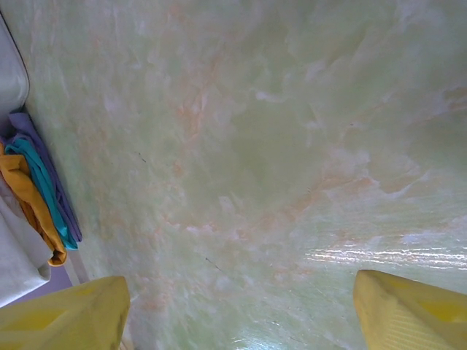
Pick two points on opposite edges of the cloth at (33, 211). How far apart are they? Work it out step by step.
Actual size ≈ 18.5 cm
Opposite edges: (8, 155), (58, 265)
Size in pixels = √((58 - 8)² + (265 - 155)²) = 121 px
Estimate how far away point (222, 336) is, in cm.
28.5
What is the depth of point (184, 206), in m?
0.25
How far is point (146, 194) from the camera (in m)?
0.29
